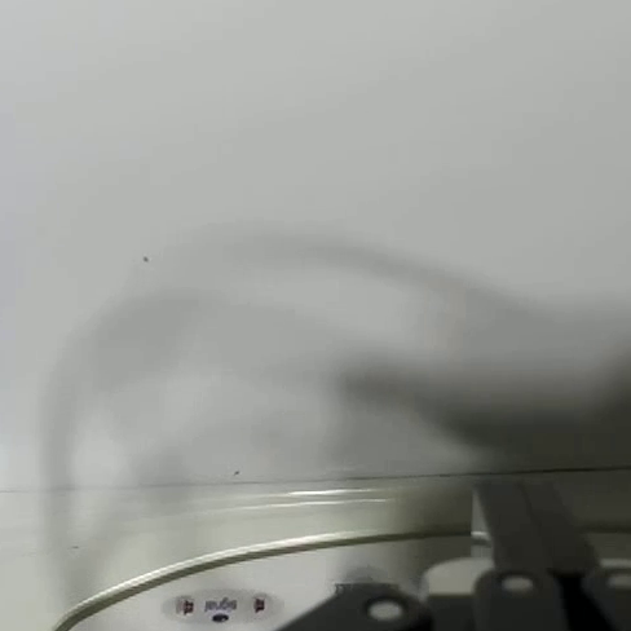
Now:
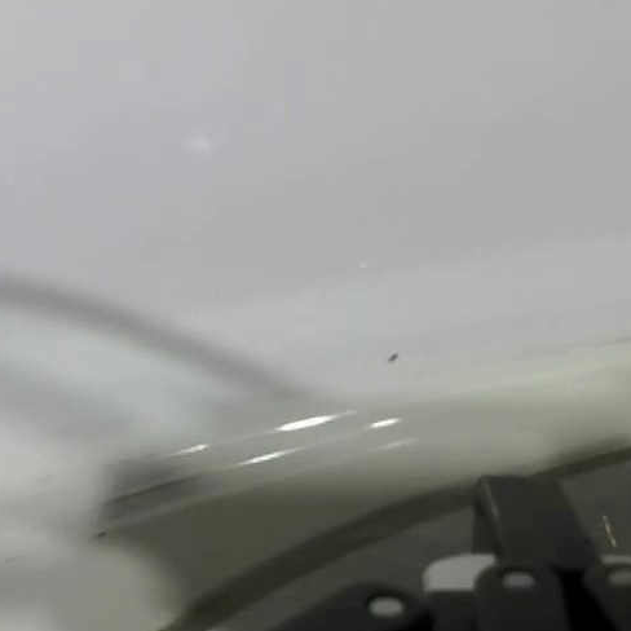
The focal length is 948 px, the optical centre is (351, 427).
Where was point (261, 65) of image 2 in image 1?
[172, 340]
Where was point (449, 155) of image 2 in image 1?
[265, 385]
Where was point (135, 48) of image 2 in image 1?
[112, 327]
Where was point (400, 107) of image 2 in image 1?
[240, 363]
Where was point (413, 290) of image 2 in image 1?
[249, 442]
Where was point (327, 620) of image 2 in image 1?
on the gripper
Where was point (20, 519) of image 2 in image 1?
[41, 531]
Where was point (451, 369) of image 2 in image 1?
[270, 480]
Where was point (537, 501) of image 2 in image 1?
on the gripper
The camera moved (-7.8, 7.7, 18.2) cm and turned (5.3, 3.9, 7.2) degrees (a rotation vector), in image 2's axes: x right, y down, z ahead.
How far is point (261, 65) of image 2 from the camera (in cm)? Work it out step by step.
Same point in image 1: (172, 340)
Lens distortion: small
With the camera's turn undone = (172, 340) rotated by (-5.3, -3.9, -7.2) degrees = (101, 455)
Disparity in y = 455 - 65 = 390 px
Pixels from centre = 455 - 427 = 28 px
Depth = (focal length * move down - pixels from centre * move ahead) / disparity = (948 * 7.7 - 28 * 18.2) / 390 = (7299.6 - 509.6) / 390 = 6790 / 390 = 17.4 cm
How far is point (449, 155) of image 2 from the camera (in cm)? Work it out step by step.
Same point in image 1: (265, 385)
Lens distortion: small
With the camera's turn undone = (265, 385) rotated by (-5.3, -3.9, -7.2) degrees = (200, 488)
Disparity in y = 488 - 155 = 333 px
Pixels from centre = 488 - 427 = 61 px
Depth = (focal length * move down - pixels from centre * move ahead) / disparity = (948 * 7.7 - 61 * 18.2) / 333 = (7299.6 - 1110.2) / 333 = 6189.4 / 333 = 18.6 cm
